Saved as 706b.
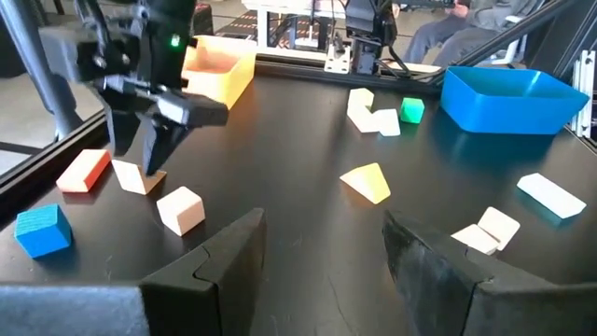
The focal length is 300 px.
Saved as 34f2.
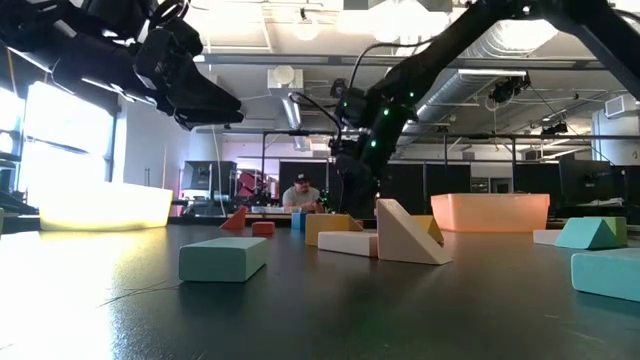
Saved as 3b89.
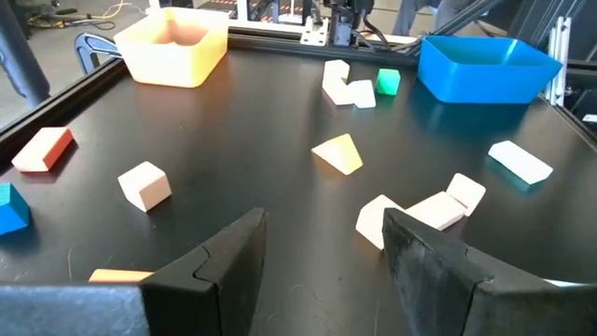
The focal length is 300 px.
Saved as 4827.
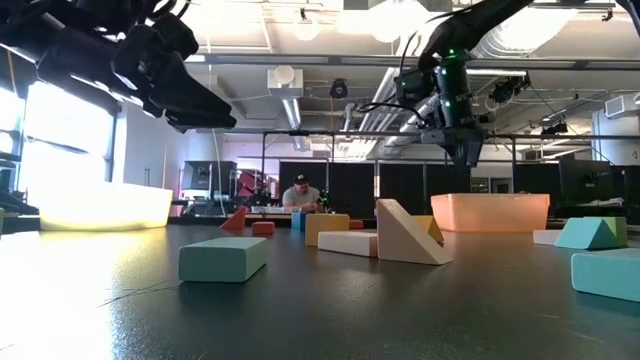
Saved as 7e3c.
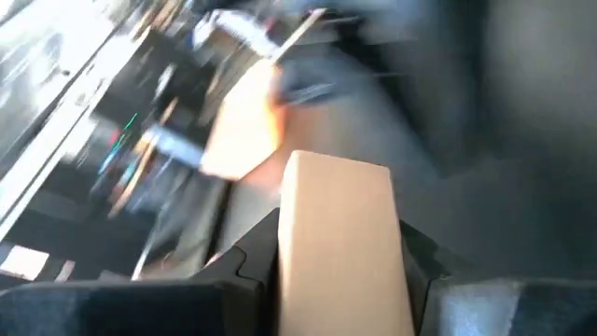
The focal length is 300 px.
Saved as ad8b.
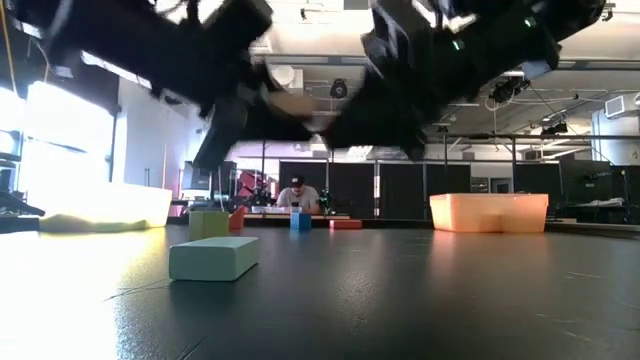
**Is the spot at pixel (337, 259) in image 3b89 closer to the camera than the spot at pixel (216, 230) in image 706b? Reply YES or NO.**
YES

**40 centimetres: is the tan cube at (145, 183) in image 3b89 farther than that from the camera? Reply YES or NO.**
NO

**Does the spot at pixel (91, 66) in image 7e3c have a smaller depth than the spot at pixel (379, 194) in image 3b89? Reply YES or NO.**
NO

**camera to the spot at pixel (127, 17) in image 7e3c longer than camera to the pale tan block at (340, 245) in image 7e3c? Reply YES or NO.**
YES

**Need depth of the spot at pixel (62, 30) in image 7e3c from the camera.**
312.1 centimetres

